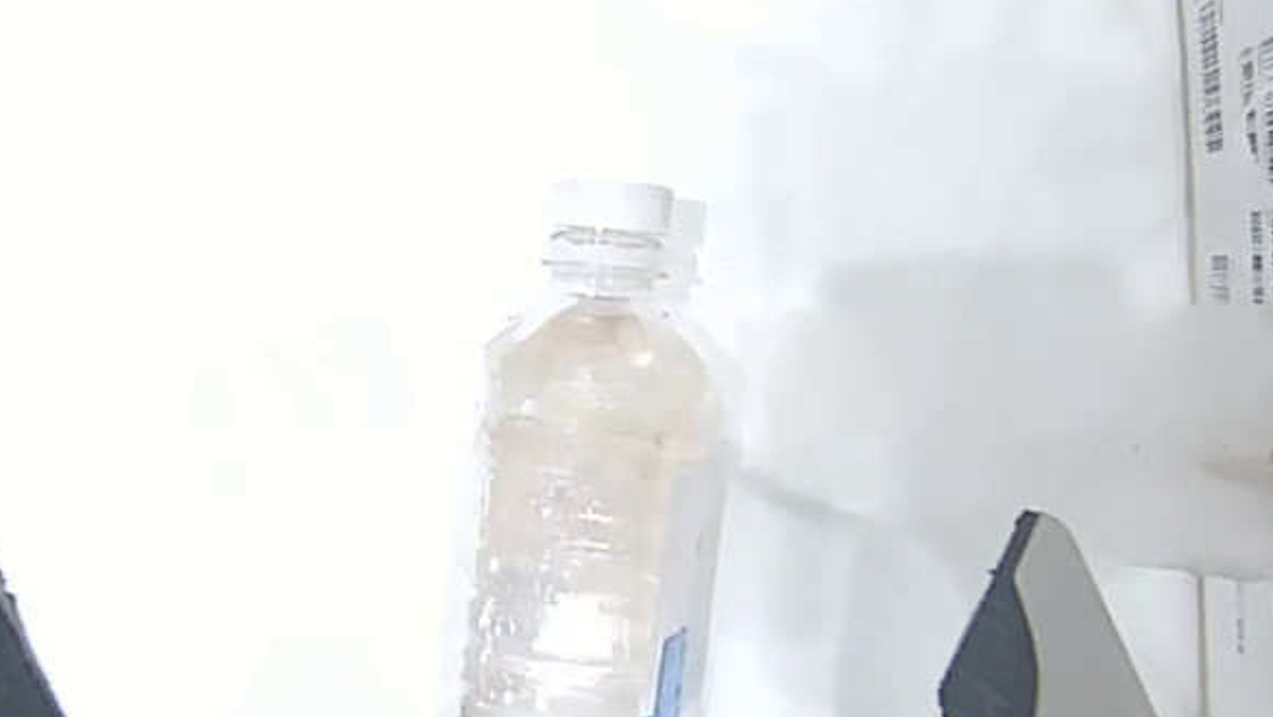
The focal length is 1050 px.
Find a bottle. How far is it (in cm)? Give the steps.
Position in the image: (598, 450)
Endpoints: (475, 525), (713, 556)
Span in the image = sqrt((713 - 475)^2 + (556 - 525)^2) = 240 px
Real span: about 6.6 cm
Depth = focal length * real span / span in the image = 1050 * 6.6 / 240 = 28.9 cm
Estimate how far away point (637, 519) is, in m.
0.27
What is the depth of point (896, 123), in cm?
26.7
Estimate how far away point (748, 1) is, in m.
0.27
